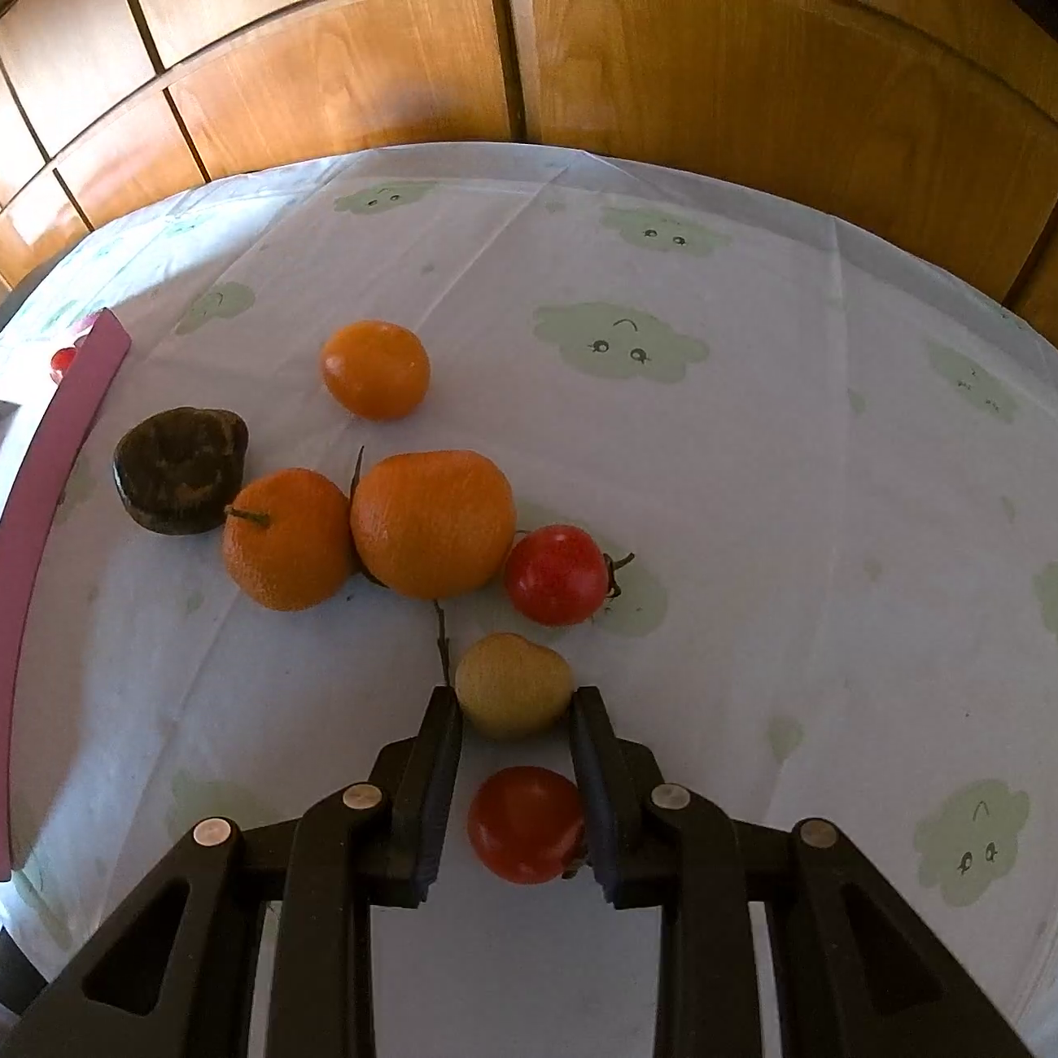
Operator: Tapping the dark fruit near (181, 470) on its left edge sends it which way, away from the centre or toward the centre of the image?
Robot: Toward the centre.
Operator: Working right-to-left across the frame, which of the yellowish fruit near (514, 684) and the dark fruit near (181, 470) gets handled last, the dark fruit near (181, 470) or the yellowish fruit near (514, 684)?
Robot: The dark fruit.
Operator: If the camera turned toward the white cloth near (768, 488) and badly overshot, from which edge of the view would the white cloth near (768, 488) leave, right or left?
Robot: Left.
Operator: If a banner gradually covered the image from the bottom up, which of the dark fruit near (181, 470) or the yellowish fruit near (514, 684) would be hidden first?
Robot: The yellowish fruit.
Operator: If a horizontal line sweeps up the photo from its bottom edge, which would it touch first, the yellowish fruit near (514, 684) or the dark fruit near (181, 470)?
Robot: The yellowish fruit.
